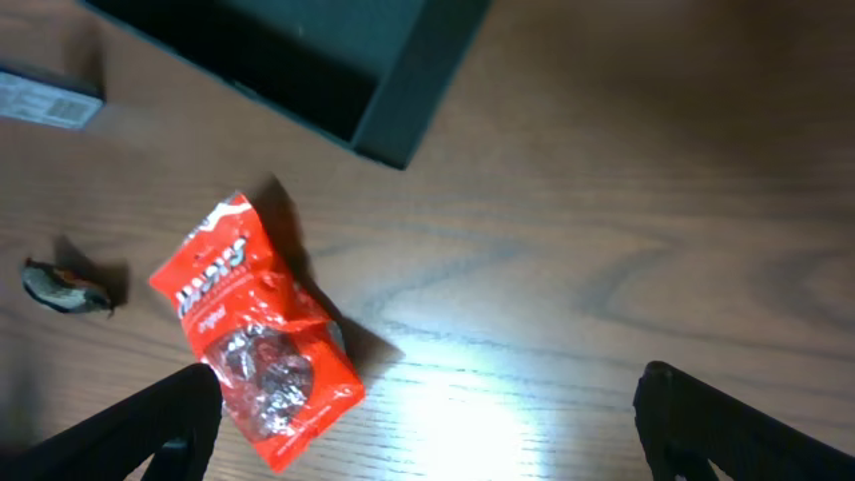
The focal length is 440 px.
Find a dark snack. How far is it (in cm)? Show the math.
Pixel: (60, 291)
Opposite edges: (57, 311), (74, 274)
Size in pixels = √((74 − 57)² + (311 − 274)²) = 41 px
Physical size ≈ 3.1 cm
Distance from the camera = focal length × physical size / size in pixels = 440 × 3.1 / 41 = 33.3 cm
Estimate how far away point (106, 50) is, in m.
0.337
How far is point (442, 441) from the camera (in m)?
0.280
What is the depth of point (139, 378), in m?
0.342
